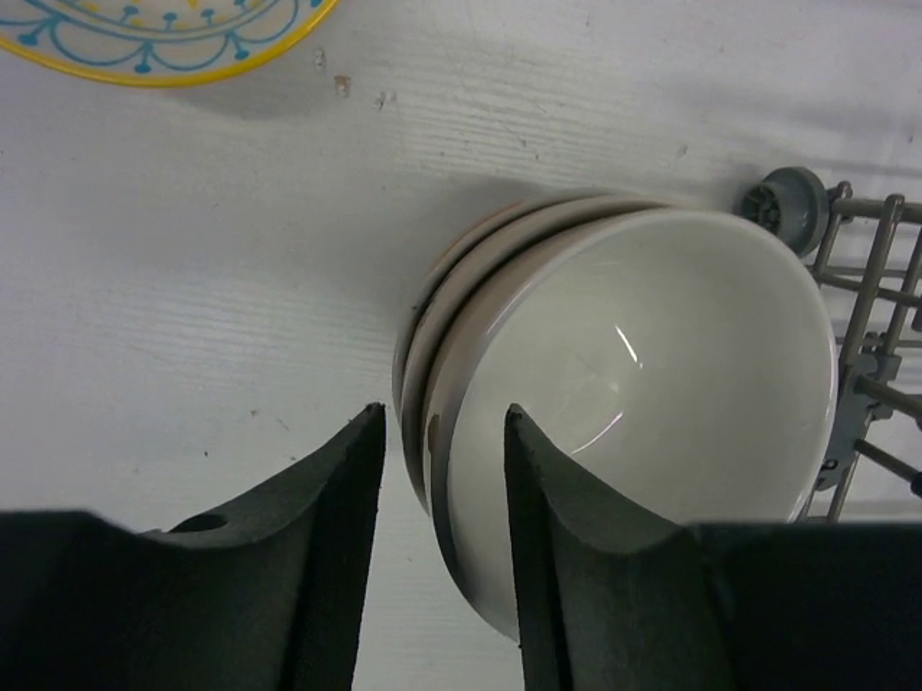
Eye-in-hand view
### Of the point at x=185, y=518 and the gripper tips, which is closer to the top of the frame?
The gripper tips are nearer the top of the frame than the point at x=185, y=518.

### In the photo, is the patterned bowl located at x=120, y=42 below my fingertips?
No.

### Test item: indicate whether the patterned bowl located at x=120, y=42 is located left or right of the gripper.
From what I can see, left.

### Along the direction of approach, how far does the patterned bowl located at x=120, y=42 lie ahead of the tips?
Close to 2.6 in.

